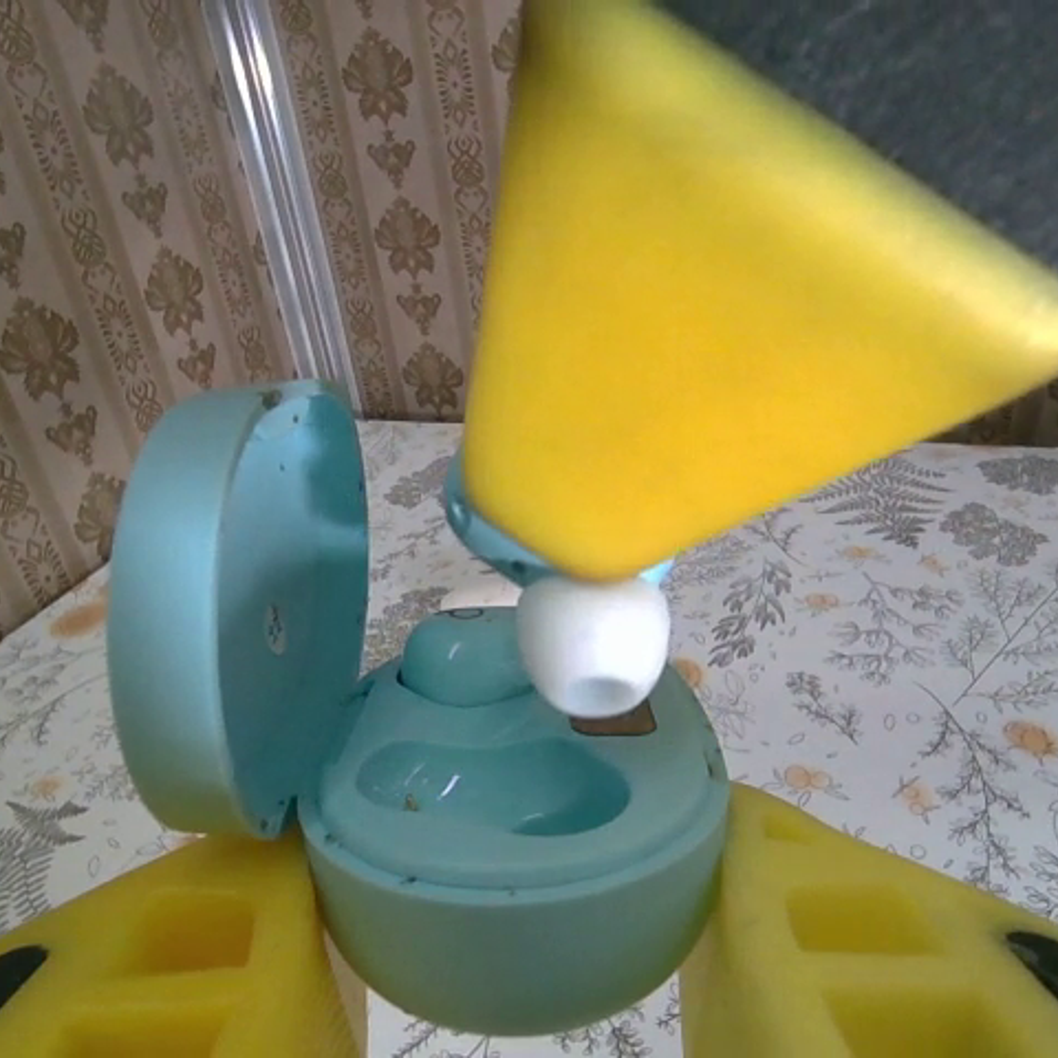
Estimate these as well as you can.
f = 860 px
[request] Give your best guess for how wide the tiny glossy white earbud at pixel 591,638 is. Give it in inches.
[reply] About 0.5 inches.
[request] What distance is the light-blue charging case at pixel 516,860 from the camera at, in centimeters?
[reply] About 6.3 centimeters.
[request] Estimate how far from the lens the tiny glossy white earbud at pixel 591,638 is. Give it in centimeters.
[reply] About 6.8 centimeters.
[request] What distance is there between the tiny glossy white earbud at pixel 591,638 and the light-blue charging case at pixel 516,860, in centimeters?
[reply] About 1.8 centimeters.
